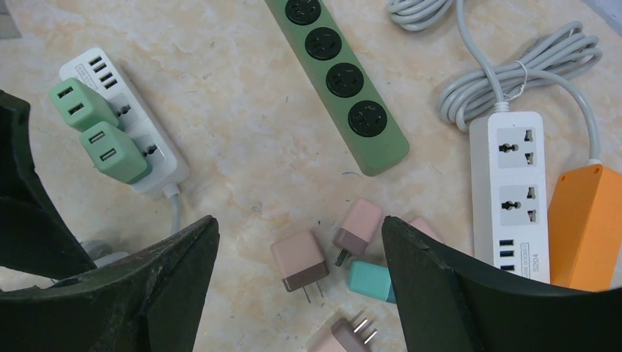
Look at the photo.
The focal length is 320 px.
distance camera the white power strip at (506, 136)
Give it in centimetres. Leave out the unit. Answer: 27.0
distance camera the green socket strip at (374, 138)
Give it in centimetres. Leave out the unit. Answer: 29.8
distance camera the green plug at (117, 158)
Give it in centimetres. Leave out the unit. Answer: 24.3
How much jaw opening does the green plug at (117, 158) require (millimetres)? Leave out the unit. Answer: 36
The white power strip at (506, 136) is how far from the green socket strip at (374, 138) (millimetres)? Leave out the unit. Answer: 112
